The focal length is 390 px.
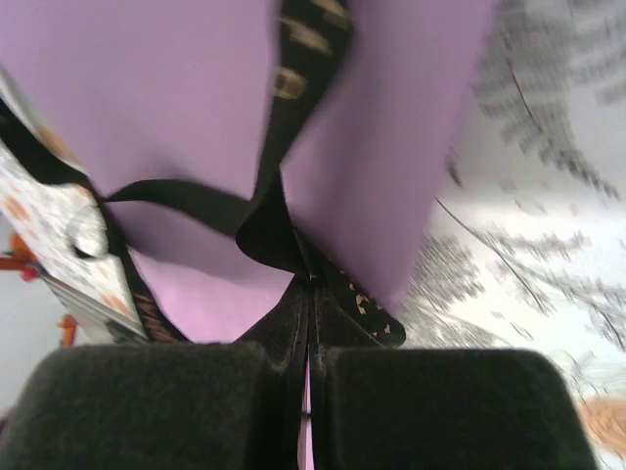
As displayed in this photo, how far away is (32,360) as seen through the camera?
2.282ft

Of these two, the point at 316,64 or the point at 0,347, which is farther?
the point at 0,347

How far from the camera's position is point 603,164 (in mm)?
104

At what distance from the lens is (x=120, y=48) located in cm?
15.2

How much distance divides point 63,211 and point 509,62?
0.423m

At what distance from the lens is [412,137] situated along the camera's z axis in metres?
0.128

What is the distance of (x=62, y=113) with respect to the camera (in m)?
0.199

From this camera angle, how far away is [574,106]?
100mm

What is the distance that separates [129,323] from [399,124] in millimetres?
499

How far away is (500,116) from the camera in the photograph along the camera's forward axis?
0.365 ft

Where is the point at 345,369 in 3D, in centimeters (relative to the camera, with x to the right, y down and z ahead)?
(0.3, 1.2, 3.4)

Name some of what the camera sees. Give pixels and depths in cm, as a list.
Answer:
- paper (186, 88): 15.1 cm

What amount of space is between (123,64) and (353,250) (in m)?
0.124

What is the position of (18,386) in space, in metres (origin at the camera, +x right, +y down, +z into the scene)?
(-0.533, 0.274, 0.684)

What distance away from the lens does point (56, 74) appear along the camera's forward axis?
180mm

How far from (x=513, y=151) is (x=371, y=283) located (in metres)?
0.088

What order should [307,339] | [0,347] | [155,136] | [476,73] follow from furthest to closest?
[0,347]
[155,136]
[476,73]
[307,339]

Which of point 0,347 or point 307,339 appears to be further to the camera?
point 0,347
